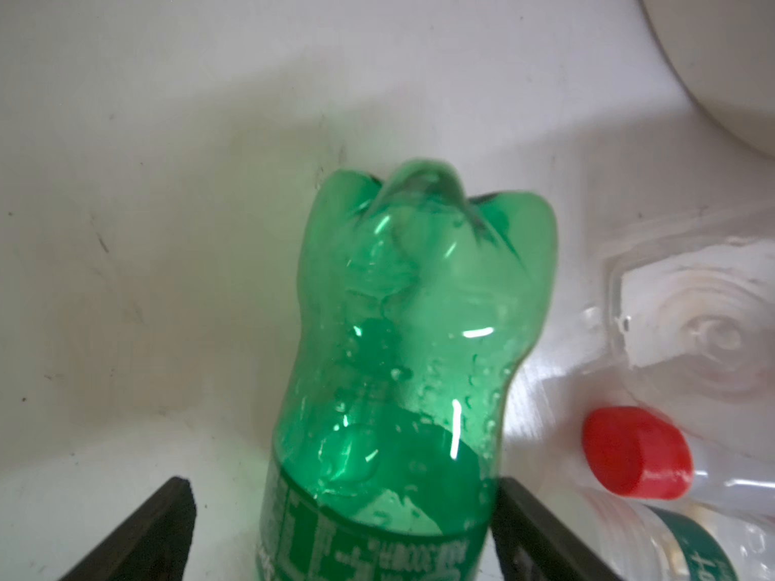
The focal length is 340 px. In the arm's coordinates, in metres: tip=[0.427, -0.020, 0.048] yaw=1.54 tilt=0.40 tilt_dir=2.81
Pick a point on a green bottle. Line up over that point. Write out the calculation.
Green bottle: at (376, 440)
Where the gripper would land: (340, 501)
Gap right in the image ≈ 0.005 m
Gap up in the image ≈ 0.026 m
Image right, in the arm's axes = (cos(yaw), sin(yaw)) = (cos(1.54), sin(1.54)) = (0.031, 1.000)
Image up, in the arm's axes = (-sin(yaw), cos(yaw)) = (-1.000, 0.031)
Move = gap right × image right + gap up × image up = 0.005 × (0.031, 1.000) + 0.026 × (-1.000, 0.031) = (-0.026, 0.006) m
New position = tip + move = (0.427, -0.020) + (-0.026, 0.006) = (0.401, -0.014) m
Distance to move = √((-0.026)² + 0.006²) = 0.027 m
Lined up before moving (within 0.02 m)? 0.027 ≥ 0.02, so no
